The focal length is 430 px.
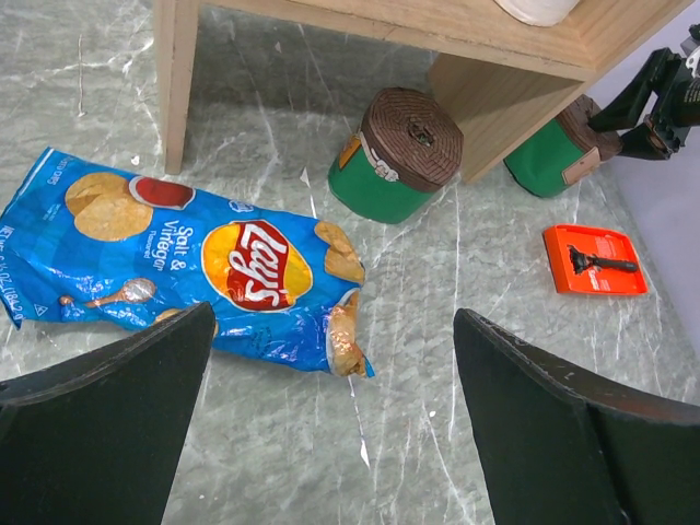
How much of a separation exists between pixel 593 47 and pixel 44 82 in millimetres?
541

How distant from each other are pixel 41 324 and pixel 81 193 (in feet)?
0.369

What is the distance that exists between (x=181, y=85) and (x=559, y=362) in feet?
1.083

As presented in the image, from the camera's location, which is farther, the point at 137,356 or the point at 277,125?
the point at 277,125

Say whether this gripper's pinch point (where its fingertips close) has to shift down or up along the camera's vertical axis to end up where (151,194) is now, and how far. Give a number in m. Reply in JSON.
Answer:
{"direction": "up", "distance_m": 0.081}

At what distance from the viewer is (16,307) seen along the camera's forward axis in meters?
0.300

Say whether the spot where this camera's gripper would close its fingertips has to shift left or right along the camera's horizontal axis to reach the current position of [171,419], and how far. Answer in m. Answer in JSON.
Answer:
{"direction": "left", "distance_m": 0.042}

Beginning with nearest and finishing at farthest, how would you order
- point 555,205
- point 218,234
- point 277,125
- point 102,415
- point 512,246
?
point 102,415
point 218,234
point 277,125
point 512,246
point 555,205

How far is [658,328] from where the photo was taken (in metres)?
0.658

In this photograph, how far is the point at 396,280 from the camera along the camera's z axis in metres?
0.493

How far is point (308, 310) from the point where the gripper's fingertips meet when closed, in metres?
0.207

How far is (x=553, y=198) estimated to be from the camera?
670mm

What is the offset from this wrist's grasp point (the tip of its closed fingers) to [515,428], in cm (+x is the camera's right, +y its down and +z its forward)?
(4.3, 1.8, -5.5)

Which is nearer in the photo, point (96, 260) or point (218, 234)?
point (96, 260)

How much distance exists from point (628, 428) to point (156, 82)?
0.525 metres

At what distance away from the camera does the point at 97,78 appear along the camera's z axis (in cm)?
43.9

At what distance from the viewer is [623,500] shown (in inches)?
2.43

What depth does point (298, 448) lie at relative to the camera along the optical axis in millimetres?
384

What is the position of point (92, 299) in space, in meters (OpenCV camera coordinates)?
(-0.187, 0.025, 0.311)

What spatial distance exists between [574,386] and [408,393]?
384mm

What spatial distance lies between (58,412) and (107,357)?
0.080ft

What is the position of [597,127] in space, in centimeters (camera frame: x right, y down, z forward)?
(33.6, -18.6, 57.2)

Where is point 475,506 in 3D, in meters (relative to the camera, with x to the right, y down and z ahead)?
(0.128, 0.245, 0.430)

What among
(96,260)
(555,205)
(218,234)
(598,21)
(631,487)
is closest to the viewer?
(631,487)

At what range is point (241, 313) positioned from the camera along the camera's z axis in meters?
0.339

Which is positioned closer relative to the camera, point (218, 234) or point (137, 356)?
point (137, 356)

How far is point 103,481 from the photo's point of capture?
0.276ft
